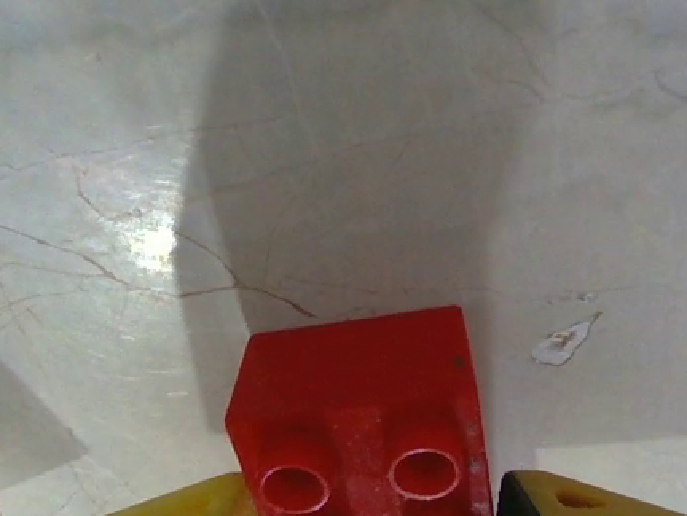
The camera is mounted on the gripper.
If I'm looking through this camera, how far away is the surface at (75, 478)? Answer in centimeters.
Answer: Approx. 10.9 centimetres.
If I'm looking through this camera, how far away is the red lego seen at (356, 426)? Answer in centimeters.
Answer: Approx. 7.6 centimetres.
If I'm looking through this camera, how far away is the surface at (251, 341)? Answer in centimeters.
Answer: Approx. 9.2 centimetres.
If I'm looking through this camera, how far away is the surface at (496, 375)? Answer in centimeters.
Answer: Approx. 9.5 centimetres.
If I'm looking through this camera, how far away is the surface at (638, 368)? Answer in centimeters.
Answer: Approx. 9.3 centimetres.
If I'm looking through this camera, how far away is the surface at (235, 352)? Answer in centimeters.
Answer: Approx. 9.5 centimetres.
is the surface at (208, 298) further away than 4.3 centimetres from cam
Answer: Yes.
